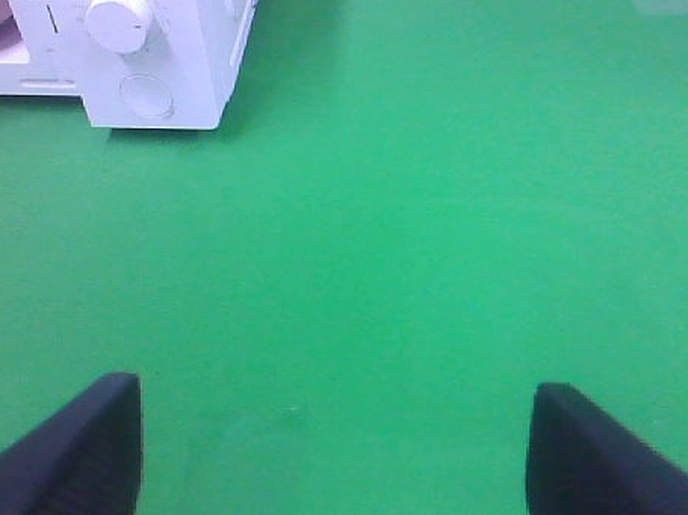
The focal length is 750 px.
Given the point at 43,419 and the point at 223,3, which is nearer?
the point at 43,419

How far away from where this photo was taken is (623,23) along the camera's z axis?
0.61m

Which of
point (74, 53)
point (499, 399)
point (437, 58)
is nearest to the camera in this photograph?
point (499, 399)

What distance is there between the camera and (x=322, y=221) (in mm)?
480

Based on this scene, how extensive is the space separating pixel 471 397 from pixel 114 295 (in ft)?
0.70

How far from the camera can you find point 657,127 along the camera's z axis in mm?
528

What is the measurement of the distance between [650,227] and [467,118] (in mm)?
147

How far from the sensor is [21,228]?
483 mm

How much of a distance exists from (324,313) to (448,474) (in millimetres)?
115

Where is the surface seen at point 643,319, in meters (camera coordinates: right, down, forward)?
(0.166, 0.034, 0.424)

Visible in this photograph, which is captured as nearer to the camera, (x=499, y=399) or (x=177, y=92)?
(x=499, y=399)

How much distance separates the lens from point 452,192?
1.618 ft

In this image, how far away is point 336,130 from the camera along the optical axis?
536 millimetres

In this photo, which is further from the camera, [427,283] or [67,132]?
[67,132]

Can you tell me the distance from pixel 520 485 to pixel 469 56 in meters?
0.35

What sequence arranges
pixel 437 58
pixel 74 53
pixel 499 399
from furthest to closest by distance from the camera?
pixel 437 58 → pixel 74 53 → pixel 499 399

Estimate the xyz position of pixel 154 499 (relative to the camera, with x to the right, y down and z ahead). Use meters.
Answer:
(-0.090, 0.115, 0.367)

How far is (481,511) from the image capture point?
14.05 inches

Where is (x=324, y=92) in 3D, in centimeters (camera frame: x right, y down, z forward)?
(-1.5, -12.4, 56.4)

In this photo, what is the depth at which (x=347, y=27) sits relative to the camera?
2.029 feet

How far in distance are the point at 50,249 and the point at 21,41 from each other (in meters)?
0.15

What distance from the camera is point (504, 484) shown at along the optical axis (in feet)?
1.20

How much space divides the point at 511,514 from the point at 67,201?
0.33 meters
